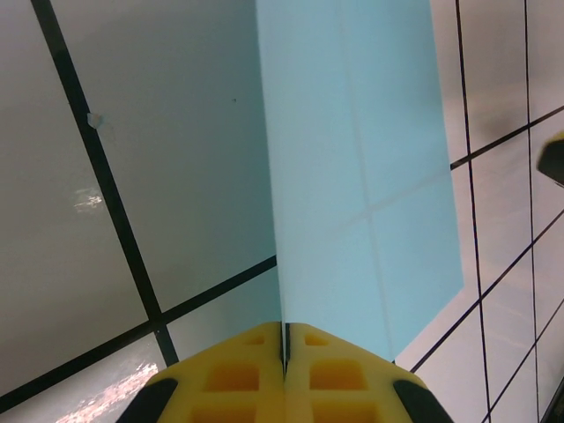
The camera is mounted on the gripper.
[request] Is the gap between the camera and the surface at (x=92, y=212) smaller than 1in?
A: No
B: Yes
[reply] A: No
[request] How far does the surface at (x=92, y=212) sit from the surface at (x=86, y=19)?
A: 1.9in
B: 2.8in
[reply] A: 1.9in
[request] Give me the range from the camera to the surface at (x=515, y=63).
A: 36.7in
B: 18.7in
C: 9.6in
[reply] C: 9.6in
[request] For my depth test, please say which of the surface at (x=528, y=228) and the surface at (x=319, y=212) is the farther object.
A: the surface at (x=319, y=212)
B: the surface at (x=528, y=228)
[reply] B: the surface at (x=528, y=228)
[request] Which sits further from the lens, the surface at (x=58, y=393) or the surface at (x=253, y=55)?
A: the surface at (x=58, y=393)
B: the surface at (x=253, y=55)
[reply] B: the surface at (x=253, y=55)
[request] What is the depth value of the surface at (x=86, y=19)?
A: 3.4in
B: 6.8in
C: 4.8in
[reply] A: 3.4in
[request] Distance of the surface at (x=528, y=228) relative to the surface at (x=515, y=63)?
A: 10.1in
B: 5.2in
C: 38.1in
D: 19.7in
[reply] B: 5.2in
